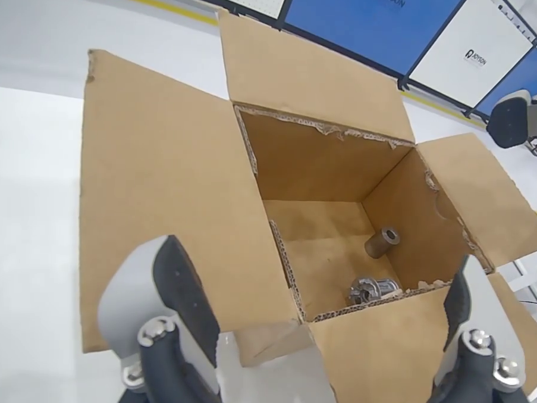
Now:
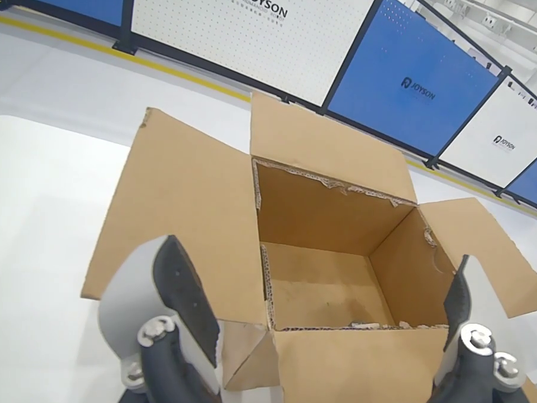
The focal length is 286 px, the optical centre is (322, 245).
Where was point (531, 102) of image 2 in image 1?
[504, 10]
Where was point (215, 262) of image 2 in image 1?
[229, 258]
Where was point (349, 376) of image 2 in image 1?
[387, 354]
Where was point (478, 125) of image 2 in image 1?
[449, 38]
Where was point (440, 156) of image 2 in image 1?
[411, 75]
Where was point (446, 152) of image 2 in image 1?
[417, 70]
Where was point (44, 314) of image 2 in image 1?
[22, 325]
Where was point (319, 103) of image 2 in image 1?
[275, 14]
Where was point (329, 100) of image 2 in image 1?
[286, 10]
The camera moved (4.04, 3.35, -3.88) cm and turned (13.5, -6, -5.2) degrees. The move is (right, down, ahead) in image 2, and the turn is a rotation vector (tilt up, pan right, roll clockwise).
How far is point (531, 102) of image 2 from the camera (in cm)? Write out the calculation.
Same point in image 1: (504, 10)
Lens distortion: too large to triangulate
Depth by eye: about 274.4 cm
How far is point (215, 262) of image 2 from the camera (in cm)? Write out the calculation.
Same point in image 1: (229, 258)
Lens distortion: small
Without the rotation = (229, 258) rotated by (-13.5, 6, 5.2) degrees = (255, 319)
Parallax in y = 319 - 262 = 57 px
Pixels from centre = 319 - 245 = 74 px
Depth = (focal length * move down - pixels from centre * move ahead) / parallax = (286 * 3.35 - 74 * (-3.88)) / 57 = (958.1 - (-287.12)) / 57 = 1245.22 / 57 = 21.8 cm
